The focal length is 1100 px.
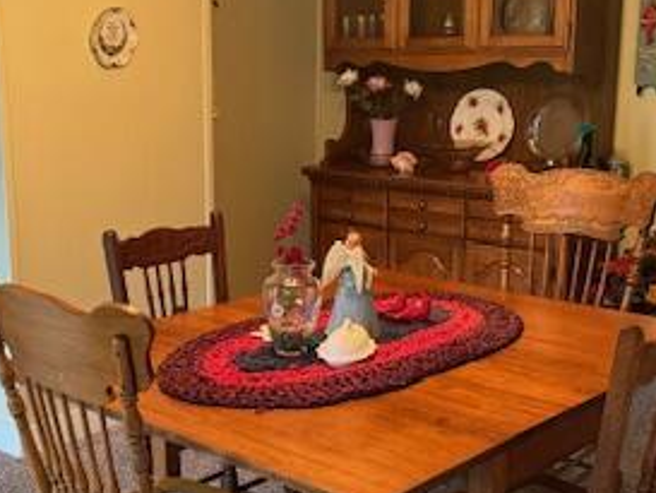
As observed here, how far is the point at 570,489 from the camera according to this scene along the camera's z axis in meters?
2.44

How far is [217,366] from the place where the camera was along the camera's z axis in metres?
2.33

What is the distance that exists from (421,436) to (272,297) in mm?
532

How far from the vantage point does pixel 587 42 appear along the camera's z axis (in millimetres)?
4289

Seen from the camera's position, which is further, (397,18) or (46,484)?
(397,18)

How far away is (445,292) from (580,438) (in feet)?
2.22

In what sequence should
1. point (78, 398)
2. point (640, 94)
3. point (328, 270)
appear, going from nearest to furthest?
point (78, 398) < point (328, 270) < point (640, 94)

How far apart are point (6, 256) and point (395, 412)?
1874 millimetres

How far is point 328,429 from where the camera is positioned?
203cm

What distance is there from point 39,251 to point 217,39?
1560 mm

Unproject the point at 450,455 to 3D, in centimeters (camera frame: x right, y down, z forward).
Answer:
(21, 36, 192)

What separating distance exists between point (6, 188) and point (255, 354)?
1458mm

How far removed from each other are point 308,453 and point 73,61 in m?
2.12

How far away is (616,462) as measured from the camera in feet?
6.27

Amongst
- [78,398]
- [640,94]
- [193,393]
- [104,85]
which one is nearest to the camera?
[78,398]

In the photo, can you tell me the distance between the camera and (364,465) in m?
1.87

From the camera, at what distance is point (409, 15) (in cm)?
460

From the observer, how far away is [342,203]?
4869mm

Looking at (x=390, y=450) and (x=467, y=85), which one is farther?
(x=467, y=85)

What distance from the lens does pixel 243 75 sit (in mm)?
4954

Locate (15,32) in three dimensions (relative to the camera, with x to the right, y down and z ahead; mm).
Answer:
(-991, -678, 3433)

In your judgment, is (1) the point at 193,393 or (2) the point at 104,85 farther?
(2) the point at 104,85

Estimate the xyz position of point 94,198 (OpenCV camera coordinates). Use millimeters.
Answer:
(-811, -167, 3769)
